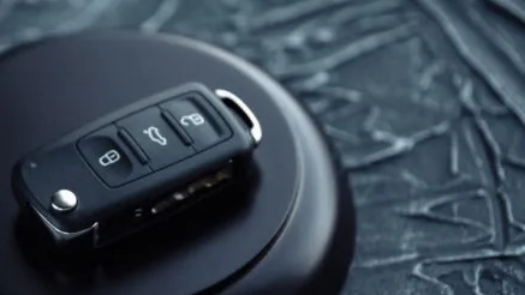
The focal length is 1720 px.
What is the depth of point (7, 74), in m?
0.56
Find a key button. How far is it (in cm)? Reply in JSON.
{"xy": [155, 138], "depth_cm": 50.7}
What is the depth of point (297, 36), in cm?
61.6
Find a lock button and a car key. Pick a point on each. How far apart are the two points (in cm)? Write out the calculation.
Lock button: pixel (111, 157), depth: about 50.2 cm
Car key: pixel (136, 164), depth: about 50.0 cm
Difference across the image: about 0.8 cm
Depth difference = 50.2 - 50.0 = 0.2 cm
Distance = sqrt(difference across the image^2 + depth difference^2) = sqrt(0.8^2 + 0.2^2) = 0.8 cm
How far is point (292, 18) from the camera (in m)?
0.62
